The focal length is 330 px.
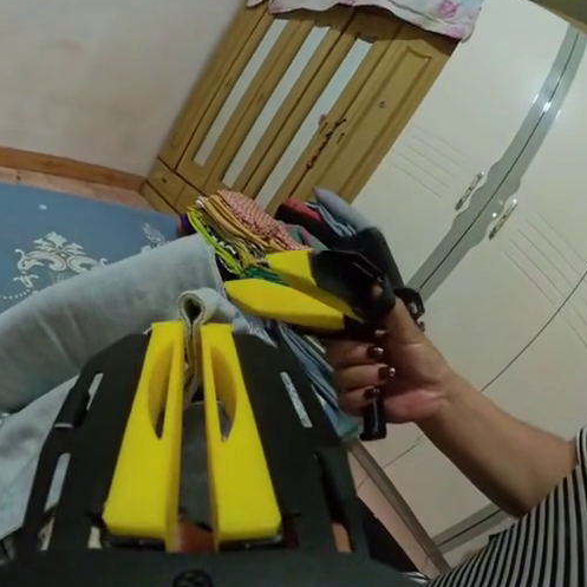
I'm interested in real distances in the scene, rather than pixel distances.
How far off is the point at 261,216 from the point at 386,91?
147.6 centimetres

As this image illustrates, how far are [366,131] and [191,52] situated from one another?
1944mm

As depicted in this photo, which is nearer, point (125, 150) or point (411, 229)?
point (411, 229)

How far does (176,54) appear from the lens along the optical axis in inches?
101.45

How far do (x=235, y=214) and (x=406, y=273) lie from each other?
107.9 cm

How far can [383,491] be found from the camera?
1949 mm

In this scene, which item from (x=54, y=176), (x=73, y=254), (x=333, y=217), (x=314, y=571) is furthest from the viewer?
(x=54, y=176)

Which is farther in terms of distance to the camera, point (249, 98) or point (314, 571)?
point (249, 98)

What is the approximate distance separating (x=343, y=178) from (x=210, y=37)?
208.7cm

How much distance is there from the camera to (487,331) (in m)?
1.651

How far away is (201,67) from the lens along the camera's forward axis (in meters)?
2.847

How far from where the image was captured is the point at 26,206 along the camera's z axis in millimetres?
790

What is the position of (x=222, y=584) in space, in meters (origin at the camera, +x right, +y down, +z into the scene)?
(-0.008, 0.048, 0.041)

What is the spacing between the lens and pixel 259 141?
99.79 inches

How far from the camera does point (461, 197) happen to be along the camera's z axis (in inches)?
68.23

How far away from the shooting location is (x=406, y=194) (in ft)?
6.214

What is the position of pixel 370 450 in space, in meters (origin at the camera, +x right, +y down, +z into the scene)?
(0.547, 0.984, 2.025)

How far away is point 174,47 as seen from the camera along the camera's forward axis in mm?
2510

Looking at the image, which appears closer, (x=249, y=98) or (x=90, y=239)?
(x=90, y=239)

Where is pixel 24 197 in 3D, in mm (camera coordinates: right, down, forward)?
(-839, -349, 812)

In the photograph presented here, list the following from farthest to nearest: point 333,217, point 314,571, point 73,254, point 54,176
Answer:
point 54,176, point 333,217, point 73,254, point 314,571

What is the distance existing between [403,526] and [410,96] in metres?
2.671

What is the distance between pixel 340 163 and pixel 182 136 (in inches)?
67.08
